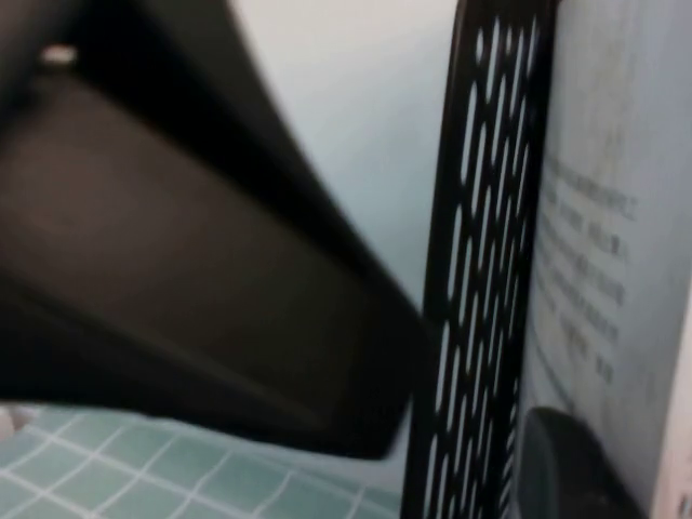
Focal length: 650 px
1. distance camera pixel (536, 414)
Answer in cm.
10.7 centimeters
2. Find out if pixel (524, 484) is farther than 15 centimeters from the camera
no
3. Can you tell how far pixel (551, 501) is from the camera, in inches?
3.2 inches
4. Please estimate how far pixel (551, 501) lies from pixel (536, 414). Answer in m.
0.028 meters
